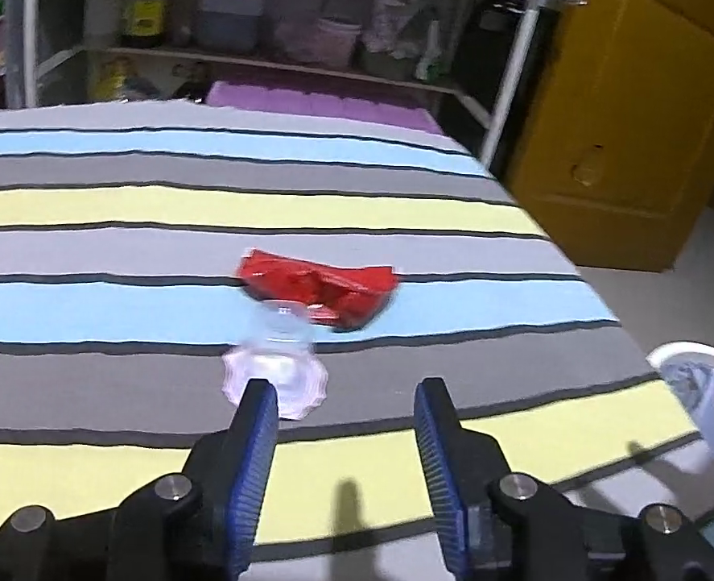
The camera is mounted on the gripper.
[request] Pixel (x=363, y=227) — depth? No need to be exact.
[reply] approx. 34 centimetres
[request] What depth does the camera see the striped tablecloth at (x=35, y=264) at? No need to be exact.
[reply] approx. 24 centimetres
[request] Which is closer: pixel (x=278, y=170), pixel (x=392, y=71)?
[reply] pixel (x=278, y=170)
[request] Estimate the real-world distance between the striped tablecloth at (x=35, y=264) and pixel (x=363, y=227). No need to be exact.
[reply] approx. 22 centimetres
